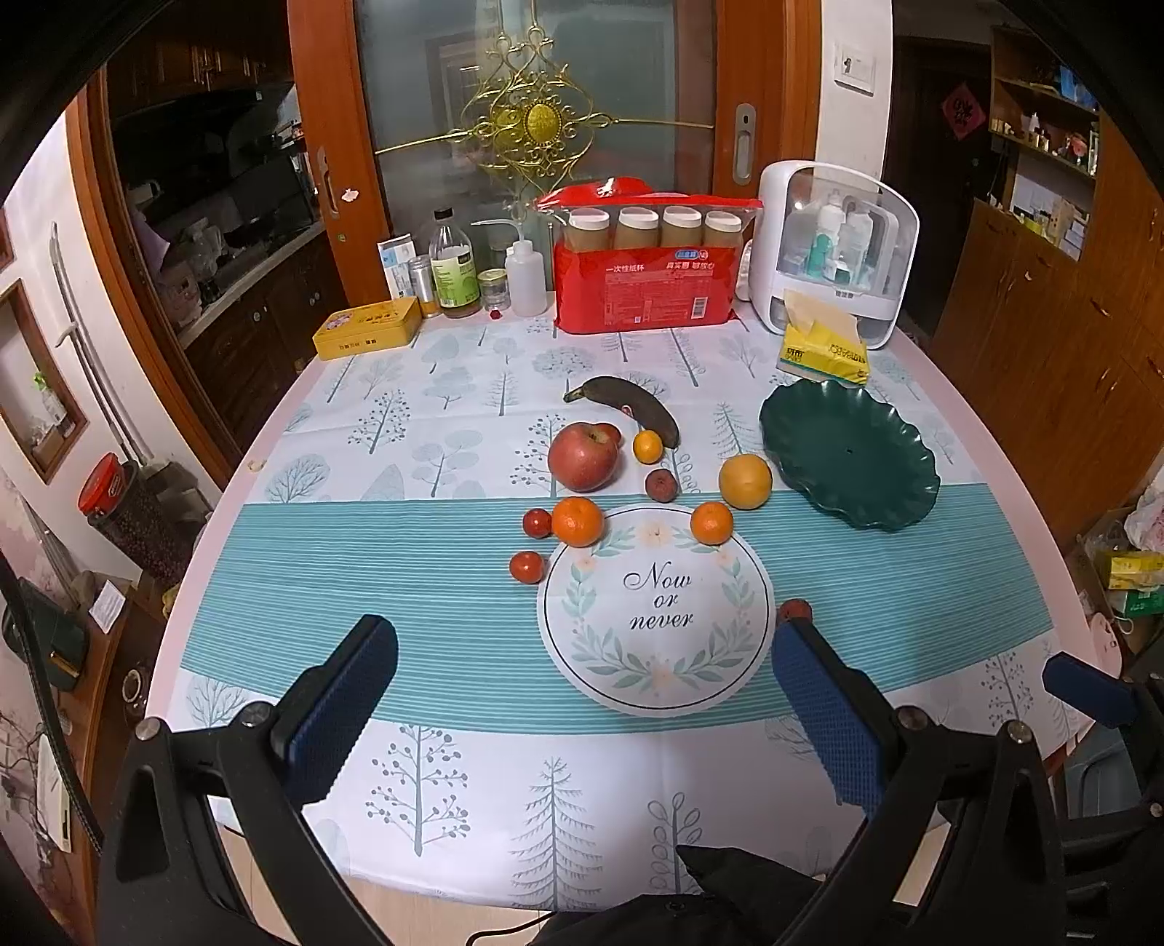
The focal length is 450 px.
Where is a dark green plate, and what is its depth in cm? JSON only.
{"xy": [842, 448], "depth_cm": 46.4}
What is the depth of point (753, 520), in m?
0.412
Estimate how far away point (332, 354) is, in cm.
66.1
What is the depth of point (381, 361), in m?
0.640
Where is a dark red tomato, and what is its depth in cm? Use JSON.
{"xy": [527, 566], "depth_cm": 36.7}
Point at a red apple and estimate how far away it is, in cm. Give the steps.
Location: (583, 455)
Opposite edges: (561, 482), (604, 430)
Size in pixels = sqrt((604 - 561)^2 + (482 - 430)^2) = 67 px
Physical size: about 6.6 cm
Distance from the camera = focal length * physical size / size in pixels = 450 * 6.6 / 67 = 44.3 cm
